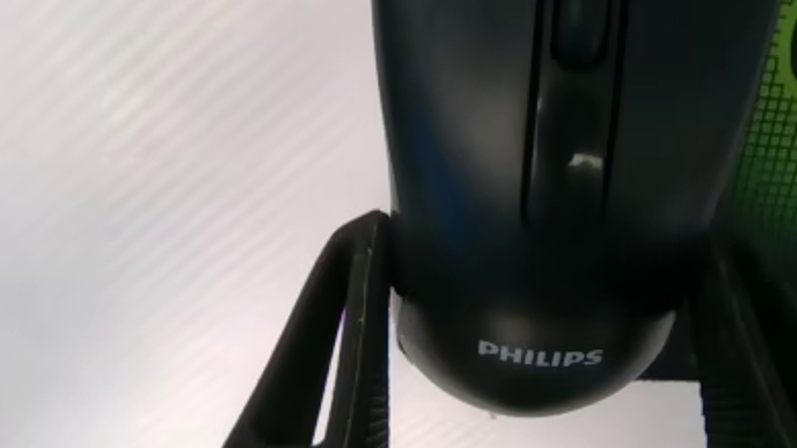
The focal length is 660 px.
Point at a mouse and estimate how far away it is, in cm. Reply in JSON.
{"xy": [573, 9], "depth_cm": 8.5}
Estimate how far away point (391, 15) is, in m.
0.091
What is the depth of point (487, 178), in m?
0.097
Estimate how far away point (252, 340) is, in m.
0.207
